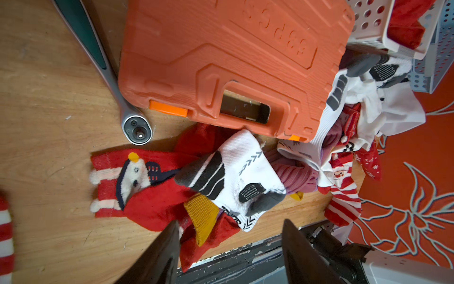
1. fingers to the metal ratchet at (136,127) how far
The gap is 13.6 cm.
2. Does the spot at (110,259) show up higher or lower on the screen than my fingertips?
In the photo, the spot at (110,259) appears lower than the fingertips.
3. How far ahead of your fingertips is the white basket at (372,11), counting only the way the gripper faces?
Something like 22.1 cm.
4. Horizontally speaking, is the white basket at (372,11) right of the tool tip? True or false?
true
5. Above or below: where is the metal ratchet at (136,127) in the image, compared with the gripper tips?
In the image, the metal ratchet at (136,127) is above the gripper tips.
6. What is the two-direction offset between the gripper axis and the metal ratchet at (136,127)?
Move the gripper 9.8 cm to the left and 2.1 cm up.
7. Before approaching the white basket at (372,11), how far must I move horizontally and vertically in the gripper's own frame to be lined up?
The sideways and vertical offset from the gripper's axis to the white basket at (372,11) is 20.8 cm to the right and 13.7 cm up.
